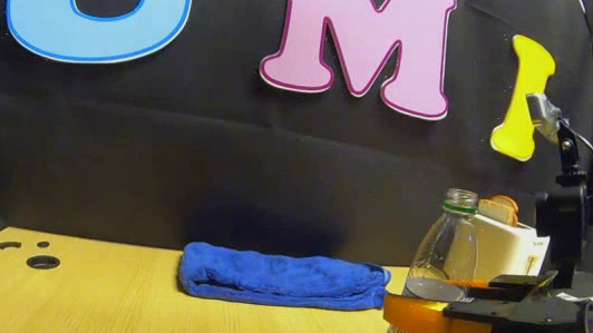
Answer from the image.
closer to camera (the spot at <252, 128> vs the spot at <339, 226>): spot at <252, 128>
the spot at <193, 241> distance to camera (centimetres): 58
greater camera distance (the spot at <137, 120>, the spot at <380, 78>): spot at <380, 78>
